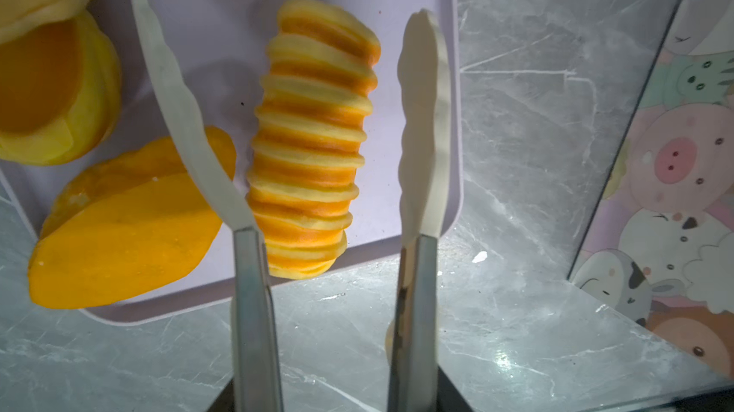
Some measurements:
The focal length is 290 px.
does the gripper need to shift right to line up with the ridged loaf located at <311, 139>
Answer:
No
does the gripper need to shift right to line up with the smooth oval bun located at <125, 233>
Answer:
No
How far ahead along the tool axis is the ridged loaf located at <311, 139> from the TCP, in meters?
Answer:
0.087 m
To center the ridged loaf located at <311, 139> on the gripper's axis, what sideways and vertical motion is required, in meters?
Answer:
0.014 m left; 0.051 m up
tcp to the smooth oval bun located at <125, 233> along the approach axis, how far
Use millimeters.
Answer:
55 mm
